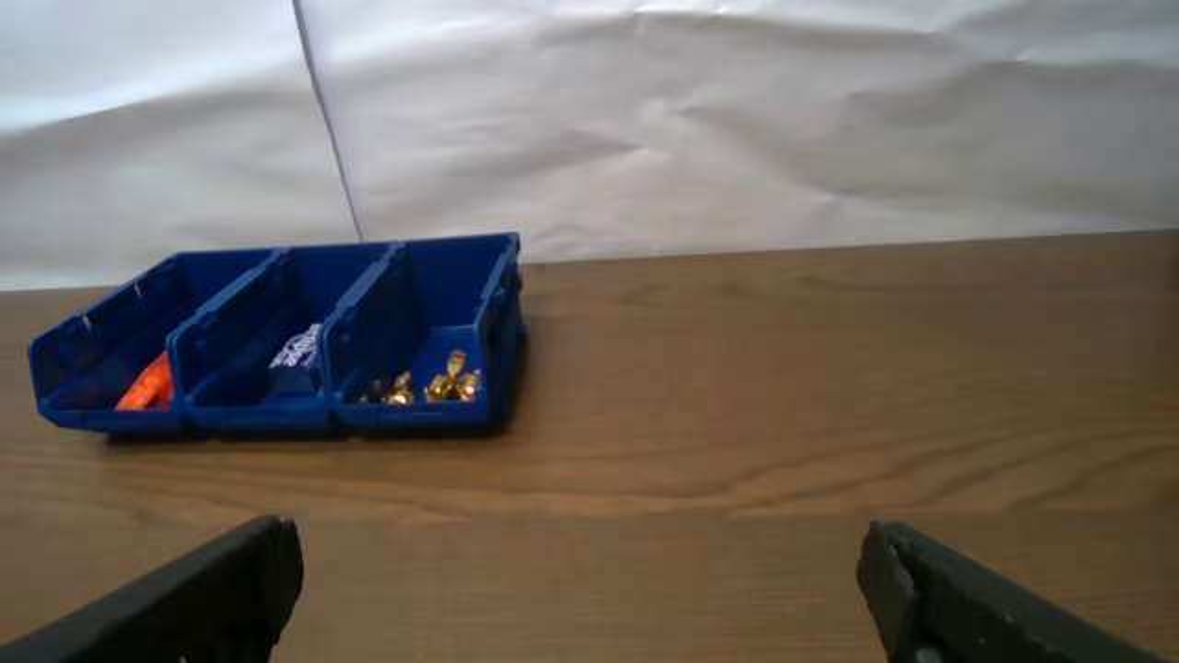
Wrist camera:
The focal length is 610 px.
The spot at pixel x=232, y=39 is 229 millimetres above the table.
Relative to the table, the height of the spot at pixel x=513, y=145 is 122 millimetres.
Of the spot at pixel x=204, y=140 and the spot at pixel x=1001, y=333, the spot at pixel x=204, y=140 is higher.
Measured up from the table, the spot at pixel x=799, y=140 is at 107 millimetres.
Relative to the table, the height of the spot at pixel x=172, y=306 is 53 millimetres.
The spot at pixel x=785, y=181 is 70 millimetres above the table.
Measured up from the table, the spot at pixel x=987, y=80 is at 145 millimetres.
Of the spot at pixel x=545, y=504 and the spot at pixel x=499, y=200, the spot at pixel x=545, y=504 is lower.
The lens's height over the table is 247 millimetres.
